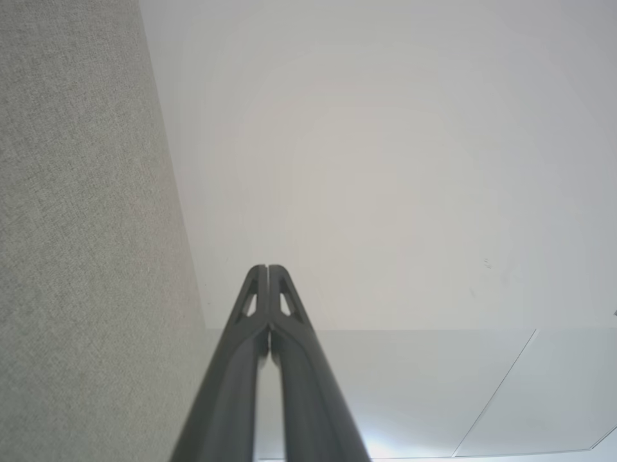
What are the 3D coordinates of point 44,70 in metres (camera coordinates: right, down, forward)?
(-0.149, -0.091, 0.157)

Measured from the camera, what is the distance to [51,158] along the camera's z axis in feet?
0.533

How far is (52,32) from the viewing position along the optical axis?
16.2 cm

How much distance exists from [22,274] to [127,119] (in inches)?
6.41

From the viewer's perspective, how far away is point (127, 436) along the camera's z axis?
24.8 centimetres

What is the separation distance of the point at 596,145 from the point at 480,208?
0.177 metres

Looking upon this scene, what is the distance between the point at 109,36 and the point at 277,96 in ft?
0.934

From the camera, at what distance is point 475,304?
69.6 centimetres

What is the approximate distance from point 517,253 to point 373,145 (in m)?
0.343

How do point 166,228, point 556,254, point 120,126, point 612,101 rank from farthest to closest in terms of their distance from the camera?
point 556,254
point 612,101
point 166,228
point 120,126

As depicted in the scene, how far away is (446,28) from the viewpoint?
0.427 m

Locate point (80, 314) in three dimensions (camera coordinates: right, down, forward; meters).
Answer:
(-0.147, 0.054, 0.189)

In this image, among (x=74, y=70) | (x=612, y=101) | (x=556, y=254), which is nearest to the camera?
(x=74, y=70)

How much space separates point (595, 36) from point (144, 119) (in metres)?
0.556

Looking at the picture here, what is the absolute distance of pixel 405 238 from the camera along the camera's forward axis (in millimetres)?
609

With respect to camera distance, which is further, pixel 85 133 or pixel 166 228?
pixel 166 228

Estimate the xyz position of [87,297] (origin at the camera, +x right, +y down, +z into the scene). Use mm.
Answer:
(-147, 45, 195)

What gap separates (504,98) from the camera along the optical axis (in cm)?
45.8

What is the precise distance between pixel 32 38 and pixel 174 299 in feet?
0.924

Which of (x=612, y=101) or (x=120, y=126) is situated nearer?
(x=120, y=126)

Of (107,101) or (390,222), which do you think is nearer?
(107,101)

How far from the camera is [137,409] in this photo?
0.873 ft

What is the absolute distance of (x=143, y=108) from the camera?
0.289 metres
